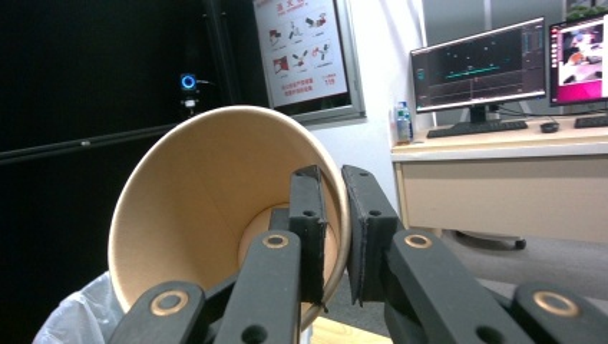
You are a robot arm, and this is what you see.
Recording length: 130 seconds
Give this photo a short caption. Robot gripper holding a paper cup
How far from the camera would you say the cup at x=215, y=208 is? It's roughly 17.2 centimeters from the lens.
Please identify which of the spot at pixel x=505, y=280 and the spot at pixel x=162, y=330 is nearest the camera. Closer: the spot at pixel x=162, y=330
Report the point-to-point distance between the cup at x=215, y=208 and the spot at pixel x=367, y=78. It comes to 143.2 centimeters.
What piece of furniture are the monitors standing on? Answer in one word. Desk
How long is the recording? 130 seconds
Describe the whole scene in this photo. A dark robot gripper holds the rim of a large tan paper cup, with its open end facing the camera. Behind it are a black wall or panel, a framed poster on the left, and a desk with two monitors on the right. A clear plastic bag shows at the lower left.
